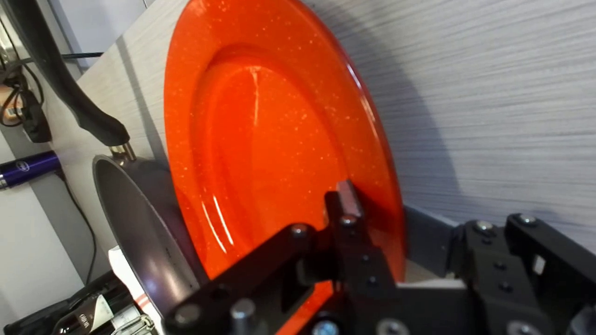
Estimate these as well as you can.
Which has more distance from the camera: the point at 258,298 or the point at 253,137?
point at 253,137

If you measured straight from the point at 559,118 to the point at 111,70 with a ruler, what would you get, in centimetres? Round it. Number only.
46

Kindly provide the distance between the point at 367,178 and the point at 253,137. [centimetres] Round it. Number only.
10

Give an estimate of the distance between the point at 200,76 and the point at 64,277. [centimetres] Round it. Number only.
140

Find the distance between the point at 200,76 and the camera. [centimetres] Round it. Number only.
22

